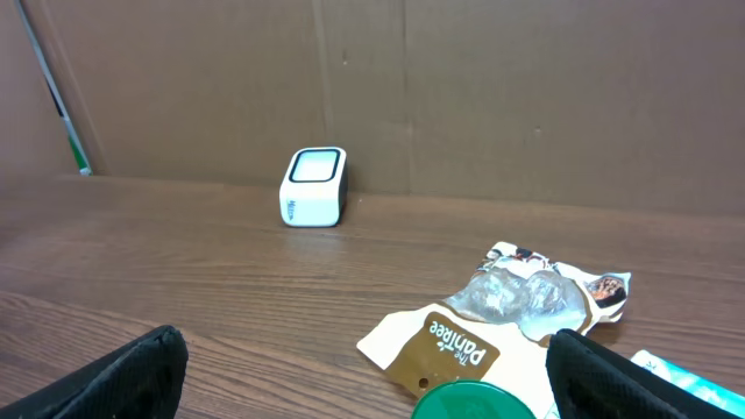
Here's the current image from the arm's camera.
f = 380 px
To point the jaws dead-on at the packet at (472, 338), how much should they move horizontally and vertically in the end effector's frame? Right by 0.079 metres / down by 0.143 metres.
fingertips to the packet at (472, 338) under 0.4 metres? Yes.
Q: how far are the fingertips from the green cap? 0.125 metres.
